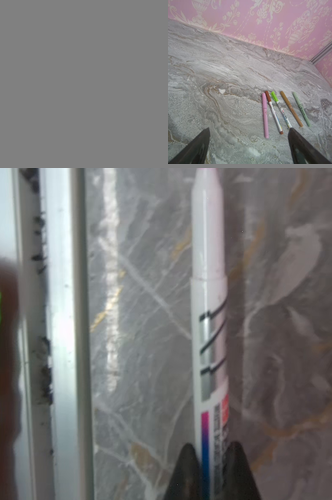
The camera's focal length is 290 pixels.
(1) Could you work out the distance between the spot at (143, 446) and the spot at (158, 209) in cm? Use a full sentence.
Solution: The spot at (143, 446) and the spot at (158, 209) are 8.2 centimeters apart.
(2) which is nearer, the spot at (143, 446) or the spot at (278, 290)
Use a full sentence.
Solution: Between the spot at (143, 446) and the spot at (278, 290), the one that comes first in depth is the spot at (278, 290).
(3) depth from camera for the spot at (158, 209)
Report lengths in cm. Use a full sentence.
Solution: The distance between the camera and the spot at (158, 209) comes out to 9.3 centimeters.
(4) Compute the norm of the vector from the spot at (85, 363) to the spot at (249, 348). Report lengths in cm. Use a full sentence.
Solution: distance from the spot at (85, 363) to the spot at (249, 348) is roughly 5.9 centimeters
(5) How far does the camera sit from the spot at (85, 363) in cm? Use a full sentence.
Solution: From where the picture was taken, the spot at (85, 363) is about 11.1 centimeters away.
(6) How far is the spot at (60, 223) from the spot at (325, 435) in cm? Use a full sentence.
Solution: The distance from the spot at (60, 223) to the spot at (325, 435) is 12.0 centimeters.
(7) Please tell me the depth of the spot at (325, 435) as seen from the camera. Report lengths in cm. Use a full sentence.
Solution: The picture puts the spot at (325, 435) at a depth of 10.8 centimeters.
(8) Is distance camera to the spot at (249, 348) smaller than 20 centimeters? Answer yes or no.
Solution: yes
